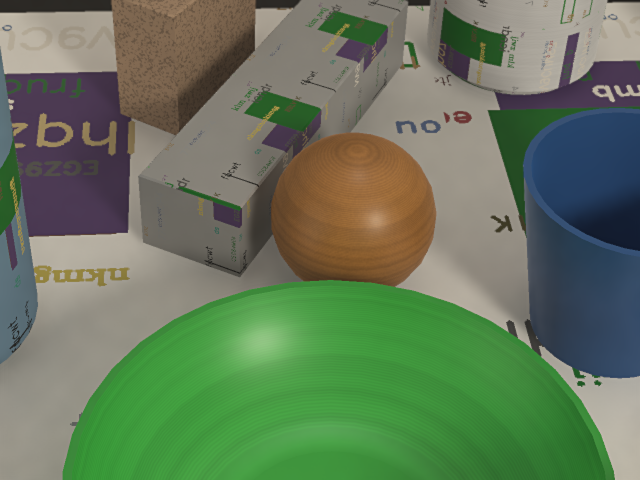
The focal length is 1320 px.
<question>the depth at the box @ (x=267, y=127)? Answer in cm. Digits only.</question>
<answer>56.7</answer>
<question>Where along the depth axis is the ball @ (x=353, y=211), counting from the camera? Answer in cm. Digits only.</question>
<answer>50.1</answer>
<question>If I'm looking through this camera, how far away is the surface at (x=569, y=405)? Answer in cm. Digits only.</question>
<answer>45.5</answer>
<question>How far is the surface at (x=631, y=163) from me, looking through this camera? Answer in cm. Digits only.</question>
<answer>53.2</answer>
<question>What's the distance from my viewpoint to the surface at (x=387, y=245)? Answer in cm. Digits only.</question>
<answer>50.5</answer>
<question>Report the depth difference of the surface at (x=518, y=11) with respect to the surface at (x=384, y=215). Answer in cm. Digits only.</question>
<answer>11.6</answer>
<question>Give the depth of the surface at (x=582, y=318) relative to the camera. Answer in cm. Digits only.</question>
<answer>49.6</answer>
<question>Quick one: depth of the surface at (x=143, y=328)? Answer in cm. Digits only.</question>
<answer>52.9</answer>
